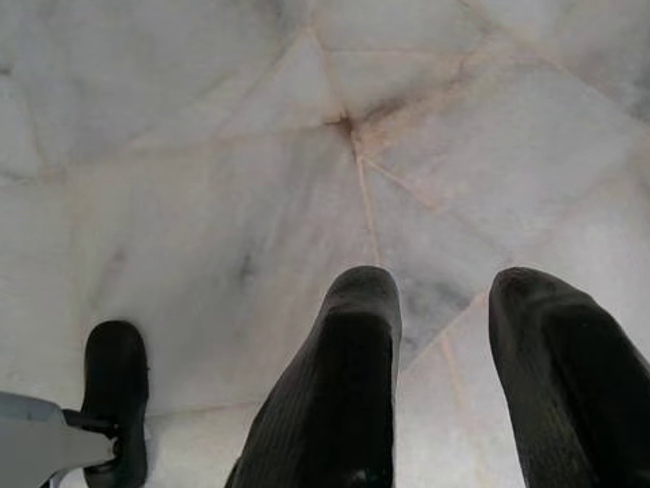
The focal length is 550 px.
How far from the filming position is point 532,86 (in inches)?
25.85

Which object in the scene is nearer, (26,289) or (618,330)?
(618,330)

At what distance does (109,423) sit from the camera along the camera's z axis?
1.883 feet

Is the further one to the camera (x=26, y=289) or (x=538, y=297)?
(x=26, y=289)

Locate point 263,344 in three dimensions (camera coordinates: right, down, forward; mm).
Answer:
(-71, 119, 649)

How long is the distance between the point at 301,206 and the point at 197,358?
0.22 meters

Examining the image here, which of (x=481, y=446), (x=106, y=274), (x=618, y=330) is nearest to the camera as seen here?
(x=618, y=330)

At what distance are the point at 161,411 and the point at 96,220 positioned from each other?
24.6cm

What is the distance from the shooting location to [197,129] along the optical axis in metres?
0.69

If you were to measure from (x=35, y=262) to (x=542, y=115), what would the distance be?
2.124 ft

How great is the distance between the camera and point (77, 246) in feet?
2.27

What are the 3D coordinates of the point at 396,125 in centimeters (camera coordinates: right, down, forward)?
(8.9, -14.5, 66.7)

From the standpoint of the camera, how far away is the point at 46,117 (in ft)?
2.36

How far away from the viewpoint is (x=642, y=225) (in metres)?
0.62

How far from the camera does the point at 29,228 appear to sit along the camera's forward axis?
0.70 metres

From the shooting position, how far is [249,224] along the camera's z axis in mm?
671

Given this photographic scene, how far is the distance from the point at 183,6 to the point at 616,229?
612 millimetres

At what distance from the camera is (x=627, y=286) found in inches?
24.28

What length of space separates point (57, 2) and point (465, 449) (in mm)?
765

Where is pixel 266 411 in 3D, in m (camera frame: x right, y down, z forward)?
(-0.007, 0.020, 0.067)

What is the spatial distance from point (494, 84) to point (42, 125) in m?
0.57

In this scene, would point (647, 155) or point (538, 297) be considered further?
point (647, 155)

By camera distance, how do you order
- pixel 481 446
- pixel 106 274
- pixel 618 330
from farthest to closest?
pixel 106 274, pixel 481 446, pixel 618 330
